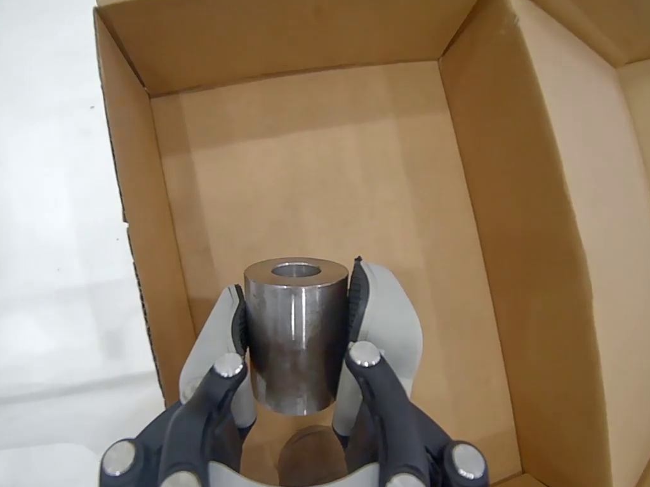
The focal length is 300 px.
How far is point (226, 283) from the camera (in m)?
0.190
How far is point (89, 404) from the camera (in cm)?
18.2
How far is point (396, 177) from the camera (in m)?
0.204
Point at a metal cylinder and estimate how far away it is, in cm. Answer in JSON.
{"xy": [296, 298], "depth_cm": 9.9}
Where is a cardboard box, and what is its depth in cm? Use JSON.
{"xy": [480, 137], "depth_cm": 19.0}
